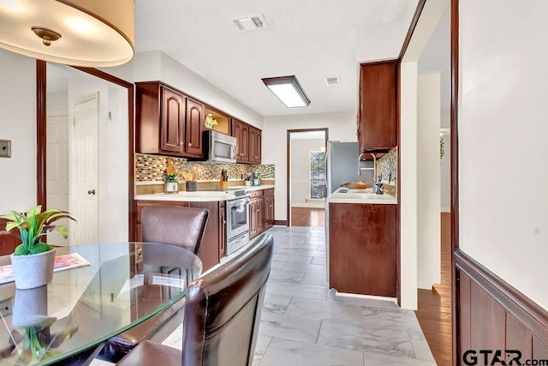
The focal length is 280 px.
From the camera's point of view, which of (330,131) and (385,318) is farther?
(330,131)

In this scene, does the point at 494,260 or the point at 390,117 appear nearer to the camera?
the point at 494,260

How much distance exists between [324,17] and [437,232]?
2210 millimetres

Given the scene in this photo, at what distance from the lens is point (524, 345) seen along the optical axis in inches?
26.2

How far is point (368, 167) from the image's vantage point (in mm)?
5168

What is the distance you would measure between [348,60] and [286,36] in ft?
3.11

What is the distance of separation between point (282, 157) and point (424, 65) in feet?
10.9

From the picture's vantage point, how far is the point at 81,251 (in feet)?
5.62

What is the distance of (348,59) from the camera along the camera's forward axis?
332 cm

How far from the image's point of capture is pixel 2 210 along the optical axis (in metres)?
2.04

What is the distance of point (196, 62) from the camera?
3.42 m

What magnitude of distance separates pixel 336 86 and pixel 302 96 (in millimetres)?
570

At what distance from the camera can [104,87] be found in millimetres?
3219

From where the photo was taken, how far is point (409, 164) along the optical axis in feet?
7.61

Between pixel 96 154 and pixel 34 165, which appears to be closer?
pixel 34 165

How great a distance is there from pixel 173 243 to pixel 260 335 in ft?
2.88

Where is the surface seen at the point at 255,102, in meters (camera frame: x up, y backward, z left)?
(1.50, -5.23, 0.34)

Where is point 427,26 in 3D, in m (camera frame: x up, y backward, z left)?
(1.04, -1.86, -1.02)

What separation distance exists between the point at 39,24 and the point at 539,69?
1.67 m

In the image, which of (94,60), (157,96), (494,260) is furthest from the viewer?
(157,96)

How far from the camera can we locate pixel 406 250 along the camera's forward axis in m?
2.33

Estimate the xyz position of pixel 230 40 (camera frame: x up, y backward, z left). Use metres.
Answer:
(1.46, -2.88, 0.44)

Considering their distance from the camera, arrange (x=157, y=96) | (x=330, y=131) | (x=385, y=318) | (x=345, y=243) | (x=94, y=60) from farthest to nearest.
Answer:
(x=330, y=131)
(x=157, y=96)
(x=345, y=243)
(x=385, y=318)
(x=94, y=60)
